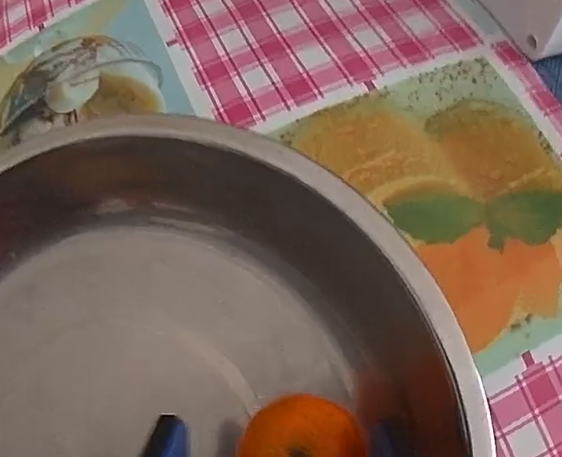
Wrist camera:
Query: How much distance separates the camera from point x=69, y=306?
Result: That's 17.0 centimetres.
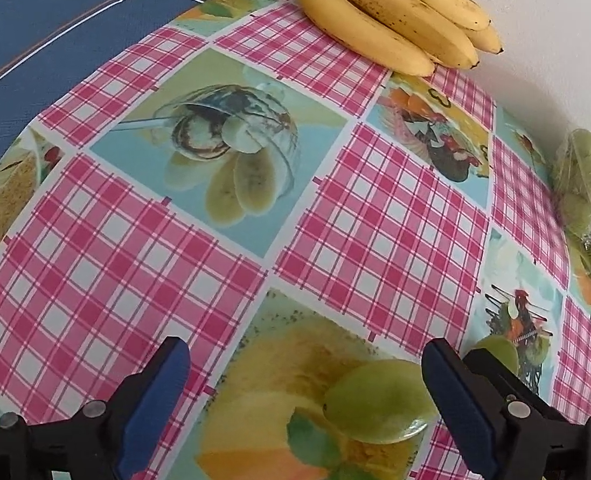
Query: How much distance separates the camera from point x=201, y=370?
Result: That's 13.2 centimetres.
